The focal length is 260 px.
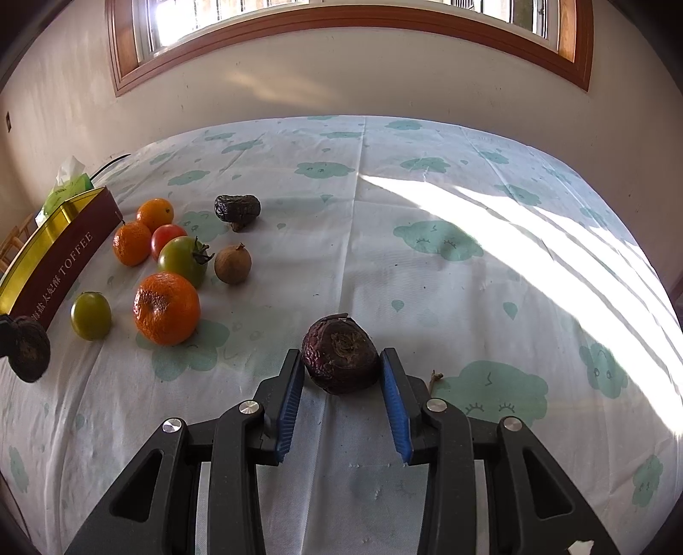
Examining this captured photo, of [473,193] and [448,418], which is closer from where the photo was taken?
[448,418]

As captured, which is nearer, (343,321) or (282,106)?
(343,321)

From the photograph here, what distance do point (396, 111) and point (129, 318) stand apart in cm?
69.7

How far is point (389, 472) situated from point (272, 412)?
0.062 meters

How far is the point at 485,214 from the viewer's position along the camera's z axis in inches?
8.32

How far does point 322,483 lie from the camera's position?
0.091m

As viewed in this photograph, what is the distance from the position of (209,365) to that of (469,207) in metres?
0.244

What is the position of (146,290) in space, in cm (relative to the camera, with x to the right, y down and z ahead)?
(-10.6, 0.0, 11.6)

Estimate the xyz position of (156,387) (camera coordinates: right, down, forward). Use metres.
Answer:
(-0.105, 0.056, 0.116)

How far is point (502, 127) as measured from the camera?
503 millimetres

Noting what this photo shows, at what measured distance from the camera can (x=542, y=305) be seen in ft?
0.477

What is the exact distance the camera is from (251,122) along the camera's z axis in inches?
16.87

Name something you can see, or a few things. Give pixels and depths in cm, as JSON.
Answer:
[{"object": "purple fruit", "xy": [340, 360], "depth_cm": 10.6}]

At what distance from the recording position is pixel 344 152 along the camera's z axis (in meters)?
0.298

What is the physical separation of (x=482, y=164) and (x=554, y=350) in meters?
0.277

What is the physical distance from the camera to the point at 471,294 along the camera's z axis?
0.502ft

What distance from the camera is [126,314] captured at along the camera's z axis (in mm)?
148

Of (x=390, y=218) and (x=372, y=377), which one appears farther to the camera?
(x=390, y=218)
